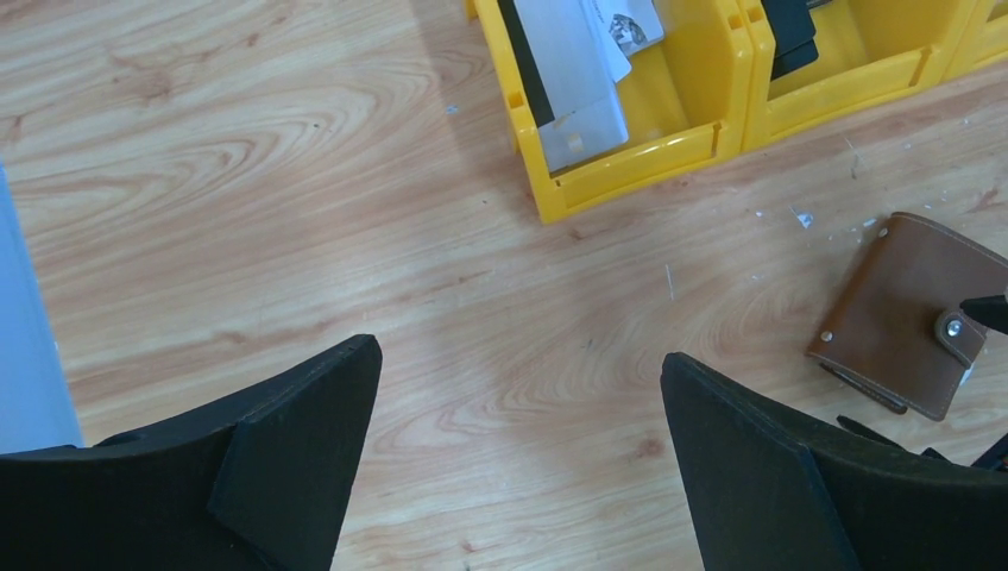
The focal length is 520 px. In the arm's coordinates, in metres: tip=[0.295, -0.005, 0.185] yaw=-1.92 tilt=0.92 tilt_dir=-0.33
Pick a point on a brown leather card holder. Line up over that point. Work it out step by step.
Brown leather card holder: at (898, 342)
Spot straight below the gripper: (520, 334)
Offset right in the image ~ 0.223 m
Offset up in the image ~ 0.000 m
Image right, in the arm's axes = (cos(yaw), sin(yaw)) = (cos(-1.92), sin(-1.92)) = (-0.342, -0.940)
Image up, in the arm's axes = (-sin(yaw), cos(yaw)) = (0.940, -0.342)
Move = offset right * image right + offset up * image up = 0.223 * (-0.342, -0.940) + 0.000 * (0.940, -0.342) = (-0.076, -0.210) m
New position = tip + move = (0.295, -0.005) + (-0.076, -0.210) = (0.219, -0.215) m
Distance to move = sqrt((-0.076)**2 + (-0.210)**2) = 0.223 m
Lined up already (within 0.02 m)? 0.223 >= 0.02, so no
